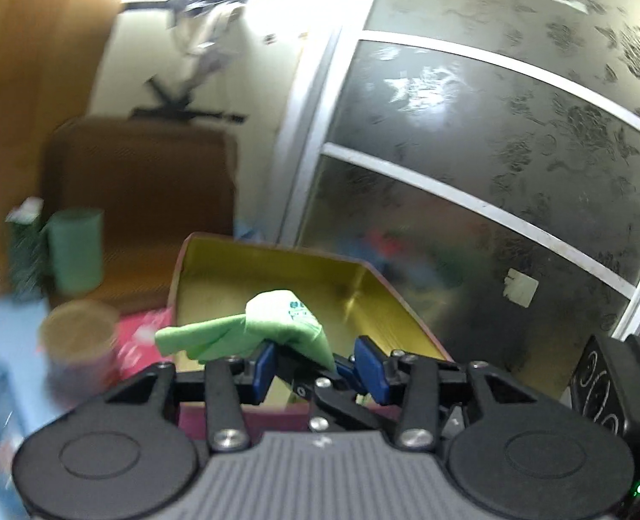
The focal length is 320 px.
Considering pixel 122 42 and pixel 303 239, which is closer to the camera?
pixel 122 42

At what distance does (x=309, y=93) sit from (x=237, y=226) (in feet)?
1.080

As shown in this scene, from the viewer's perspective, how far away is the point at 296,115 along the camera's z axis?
2.056 feet

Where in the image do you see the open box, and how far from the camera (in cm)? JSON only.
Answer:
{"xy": [246, 271], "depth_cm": 49.2}

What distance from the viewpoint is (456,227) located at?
20.51 inches

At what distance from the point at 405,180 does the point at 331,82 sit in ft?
0.902

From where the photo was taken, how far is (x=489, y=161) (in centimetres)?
46.6

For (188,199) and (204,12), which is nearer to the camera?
(204,12)

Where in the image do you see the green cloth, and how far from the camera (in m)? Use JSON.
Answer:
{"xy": [268, 326], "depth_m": 0.155}

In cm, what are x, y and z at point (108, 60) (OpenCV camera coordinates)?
(-29.9, -28.5, 30.5)

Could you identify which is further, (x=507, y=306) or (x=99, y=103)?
(x=507, y=306)

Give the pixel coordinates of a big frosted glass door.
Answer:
(484, 182)

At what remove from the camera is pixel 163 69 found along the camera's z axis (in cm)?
38.2

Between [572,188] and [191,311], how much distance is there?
0.609 metres

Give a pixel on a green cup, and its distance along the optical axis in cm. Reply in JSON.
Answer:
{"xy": [77, 250], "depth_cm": 32.7}

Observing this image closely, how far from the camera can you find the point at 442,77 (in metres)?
0.484

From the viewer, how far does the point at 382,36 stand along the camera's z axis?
532 mm

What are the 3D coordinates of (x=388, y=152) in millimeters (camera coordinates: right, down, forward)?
(132, -208, 575)

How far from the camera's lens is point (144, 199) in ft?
1.431

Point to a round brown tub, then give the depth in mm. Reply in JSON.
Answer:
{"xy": [81, 339], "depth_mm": 217}

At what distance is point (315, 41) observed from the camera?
1.872 ft

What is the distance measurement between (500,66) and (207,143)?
536 millimetres
